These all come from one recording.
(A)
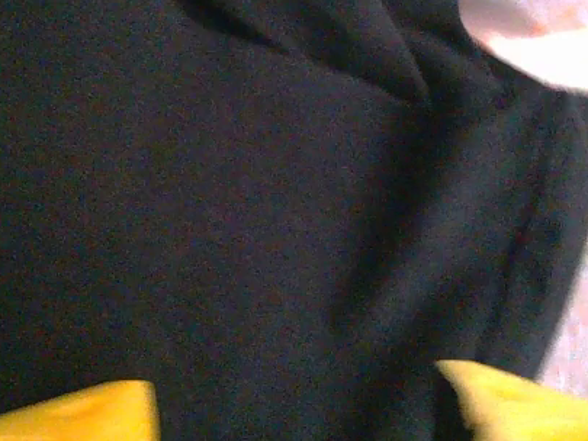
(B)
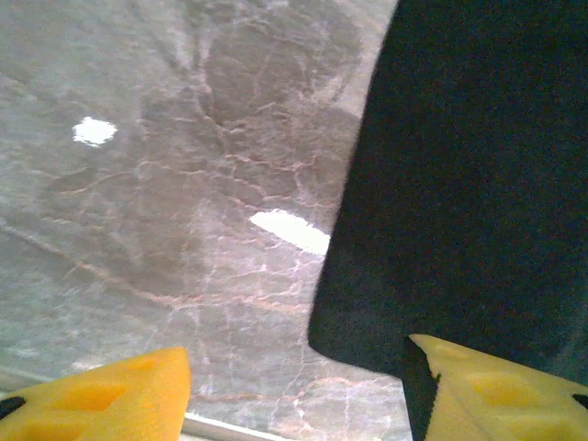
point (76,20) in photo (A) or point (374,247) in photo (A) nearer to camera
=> Point (76,20) in photo (A).
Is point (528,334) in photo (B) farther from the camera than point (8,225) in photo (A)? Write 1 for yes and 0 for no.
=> 1
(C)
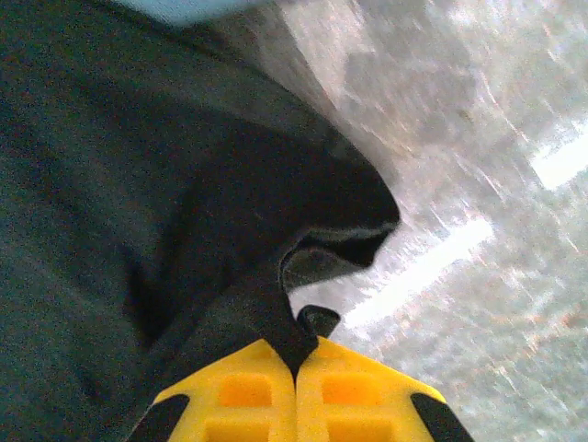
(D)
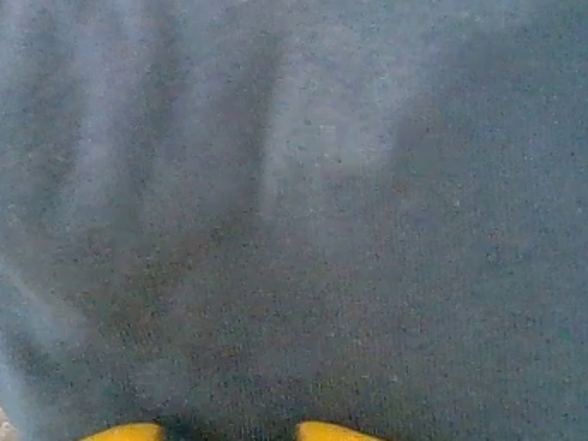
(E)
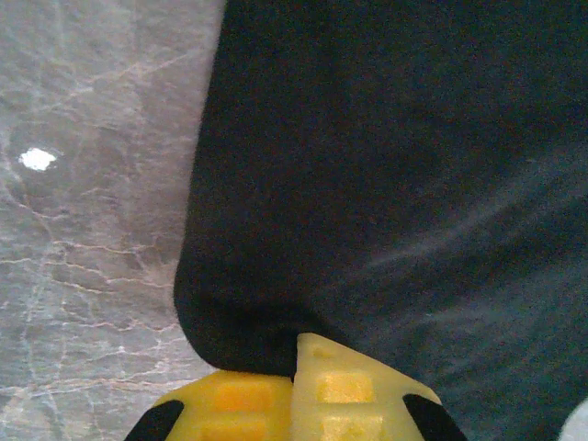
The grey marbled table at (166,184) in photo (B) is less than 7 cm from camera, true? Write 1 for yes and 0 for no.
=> 0
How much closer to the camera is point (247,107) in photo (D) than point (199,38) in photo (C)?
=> 5.5 cm.
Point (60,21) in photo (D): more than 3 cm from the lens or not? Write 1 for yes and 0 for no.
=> 1
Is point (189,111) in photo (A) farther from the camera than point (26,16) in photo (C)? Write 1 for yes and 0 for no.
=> 0
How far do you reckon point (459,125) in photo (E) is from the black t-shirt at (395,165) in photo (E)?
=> 1.9 cm.
